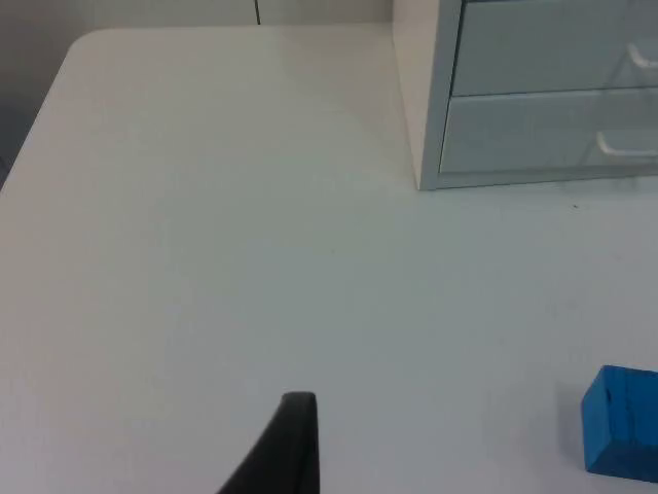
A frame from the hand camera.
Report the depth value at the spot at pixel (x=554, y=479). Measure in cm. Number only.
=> 39.4
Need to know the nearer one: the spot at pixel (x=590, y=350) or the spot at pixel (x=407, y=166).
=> spot at pixel (x=590, y=350)
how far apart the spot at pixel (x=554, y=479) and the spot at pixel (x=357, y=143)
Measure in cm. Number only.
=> 34.2
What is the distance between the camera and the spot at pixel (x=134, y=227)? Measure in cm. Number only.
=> 53.7
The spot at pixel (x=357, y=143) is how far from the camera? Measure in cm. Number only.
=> 60.2
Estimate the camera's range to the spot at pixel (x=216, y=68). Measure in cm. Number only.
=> 68.7
